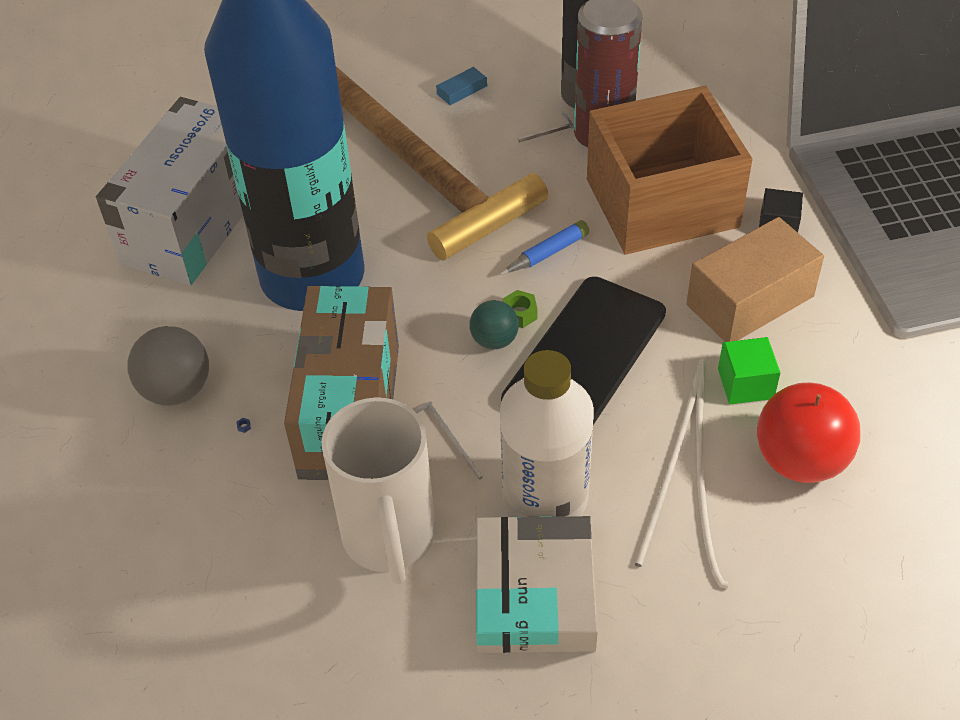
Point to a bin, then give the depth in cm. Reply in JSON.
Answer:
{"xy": [661, 149], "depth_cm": 112.9}

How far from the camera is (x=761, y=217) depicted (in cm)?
107.5

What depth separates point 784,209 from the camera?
41.98 inches

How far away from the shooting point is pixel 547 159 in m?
1.158

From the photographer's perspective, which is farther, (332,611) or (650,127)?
(650,127)

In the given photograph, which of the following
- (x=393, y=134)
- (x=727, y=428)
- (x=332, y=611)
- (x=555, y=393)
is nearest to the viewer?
(x=555, y=393)

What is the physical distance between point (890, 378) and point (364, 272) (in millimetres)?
427

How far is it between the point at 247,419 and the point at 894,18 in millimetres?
630

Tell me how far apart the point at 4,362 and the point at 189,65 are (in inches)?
14.91

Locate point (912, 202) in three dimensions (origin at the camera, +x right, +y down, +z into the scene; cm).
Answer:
(36.4, -13.2, 109.4)

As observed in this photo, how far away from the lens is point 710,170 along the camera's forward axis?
103.4 centimetres

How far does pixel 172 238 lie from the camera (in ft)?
3.386

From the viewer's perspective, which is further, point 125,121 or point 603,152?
point 125,121

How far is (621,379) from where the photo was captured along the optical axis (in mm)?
992

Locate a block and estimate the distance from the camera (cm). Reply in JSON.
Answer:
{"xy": [748, 370], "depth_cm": 95.7}

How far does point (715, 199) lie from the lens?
41.82 inches

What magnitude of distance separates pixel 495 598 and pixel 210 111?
1.626ft

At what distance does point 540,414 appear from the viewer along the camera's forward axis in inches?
32.70

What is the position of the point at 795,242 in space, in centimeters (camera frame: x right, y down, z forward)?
(24.7, -9.2, 101.7)
